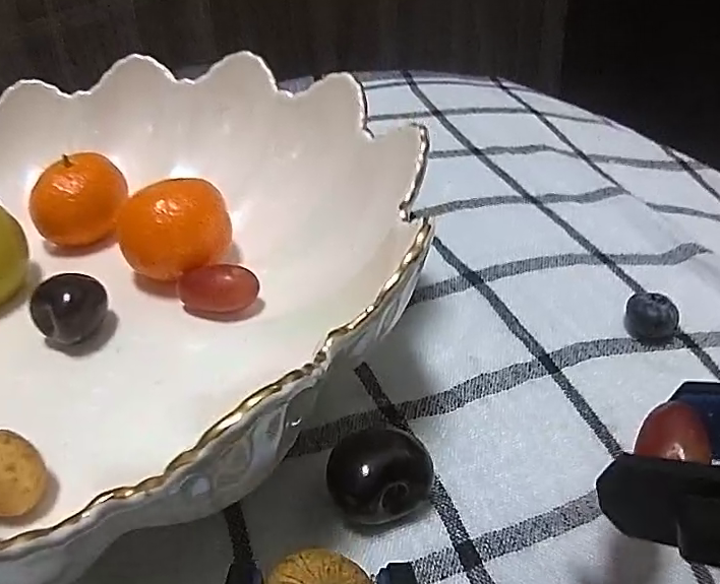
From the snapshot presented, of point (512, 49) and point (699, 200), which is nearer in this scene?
point (699, 200)

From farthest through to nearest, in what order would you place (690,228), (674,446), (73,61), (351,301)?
(73,61), (690,228), (351,301), (674,446)

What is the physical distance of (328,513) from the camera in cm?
16.5

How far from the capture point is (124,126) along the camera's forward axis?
29.5 centimetres

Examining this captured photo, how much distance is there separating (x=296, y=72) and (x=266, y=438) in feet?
2.169

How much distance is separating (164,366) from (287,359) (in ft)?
0.147

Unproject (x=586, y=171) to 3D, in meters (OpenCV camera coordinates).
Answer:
(0.120, -0.069, 0.318)

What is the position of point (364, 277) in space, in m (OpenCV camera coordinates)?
(0.001, -0.004, 0.187)

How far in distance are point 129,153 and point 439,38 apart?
1.838 ft

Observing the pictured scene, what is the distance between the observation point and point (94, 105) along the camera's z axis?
29.4 cm

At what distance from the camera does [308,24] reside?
2.225 ft

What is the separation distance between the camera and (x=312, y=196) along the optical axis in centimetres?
24.6

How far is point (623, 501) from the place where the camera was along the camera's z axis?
4.61 inches

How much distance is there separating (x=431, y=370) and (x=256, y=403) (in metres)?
0.112

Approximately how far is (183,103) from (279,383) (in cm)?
22.3

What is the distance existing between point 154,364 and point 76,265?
82 mm

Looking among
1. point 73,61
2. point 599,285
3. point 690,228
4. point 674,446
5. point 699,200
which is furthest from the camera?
point 73,61

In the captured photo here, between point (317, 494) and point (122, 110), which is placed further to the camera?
point (122, 110)

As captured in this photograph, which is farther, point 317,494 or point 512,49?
point 512,49

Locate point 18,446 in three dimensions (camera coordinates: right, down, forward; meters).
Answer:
(-0.095, 0.039, 0.151)

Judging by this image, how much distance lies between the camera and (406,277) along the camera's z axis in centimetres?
14.3

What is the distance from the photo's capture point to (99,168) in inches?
10.18

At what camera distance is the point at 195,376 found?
200 millimetres
